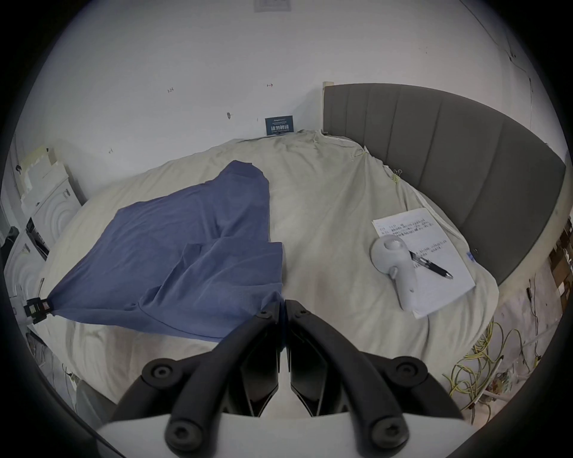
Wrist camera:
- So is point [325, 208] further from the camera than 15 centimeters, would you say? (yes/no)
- Yes.
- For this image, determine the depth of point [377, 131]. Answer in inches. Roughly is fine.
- 18 inches.
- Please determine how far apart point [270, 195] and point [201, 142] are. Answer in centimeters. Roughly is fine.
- 87 centimeters.
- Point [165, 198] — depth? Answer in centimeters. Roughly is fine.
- 44 centimeters.
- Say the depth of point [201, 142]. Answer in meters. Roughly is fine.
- 0.92 meters.
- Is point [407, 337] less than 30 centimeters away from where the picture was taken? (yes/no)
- Yes.
